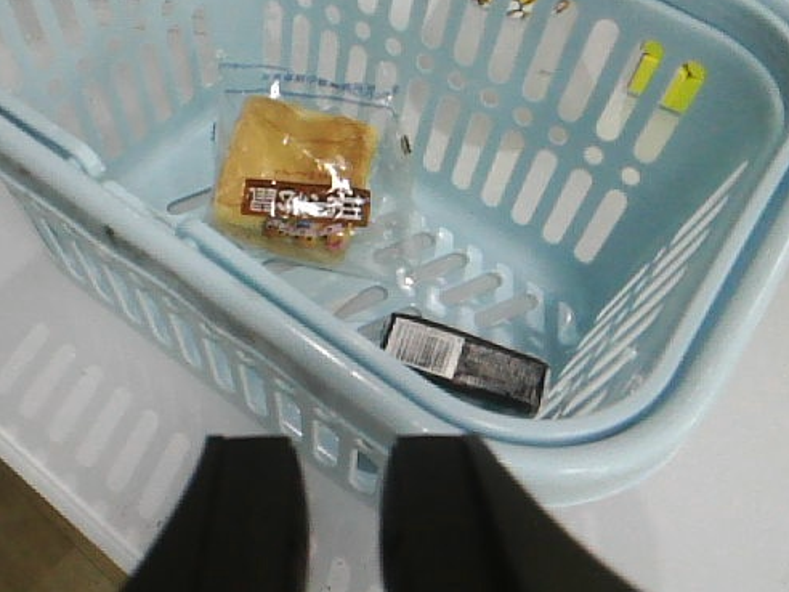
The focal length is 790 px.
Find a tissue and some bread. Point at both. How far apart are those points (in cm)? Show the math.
Tissue: pixel (464, 363), depth ≈ 34.6 cm
Bread: pixel (295, 177), depth ≈ 39.4 cm
Offset in the image plane ≈ 11.6 cm
Depth offset = 39.4 − 34.6 = 4.8 cm
Total distance = √(offset in the image plane² + depth offset²) = √(11.6² + 4.8²) = 12.6 cm
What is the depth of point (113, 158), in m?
0.429
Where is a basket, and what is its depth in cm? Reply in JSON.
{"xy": [302, 350], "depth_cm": 20.4}
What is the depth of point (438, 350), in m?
0.347
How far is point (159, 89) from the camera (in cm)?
43.2
